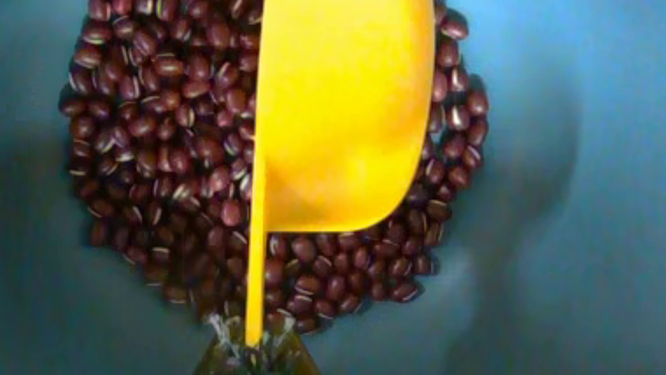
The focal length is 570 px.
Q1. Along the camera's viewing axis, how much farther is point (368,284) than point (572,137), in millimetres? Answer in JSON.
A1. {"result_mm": 26}

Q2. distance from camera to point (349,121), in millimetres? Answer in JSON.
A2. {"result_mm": 102}

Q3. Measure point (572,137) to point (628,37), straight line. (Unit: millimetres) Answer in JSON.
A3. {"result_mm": 27}

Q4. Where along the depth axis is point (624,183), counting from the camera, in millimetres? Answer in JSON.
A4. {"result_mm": 127}

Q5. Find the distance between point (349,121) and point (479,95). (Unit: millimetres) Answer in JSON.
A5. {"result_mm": 67}

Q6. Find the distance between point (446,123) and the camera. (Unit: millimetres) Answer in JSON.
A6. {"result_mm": 160}

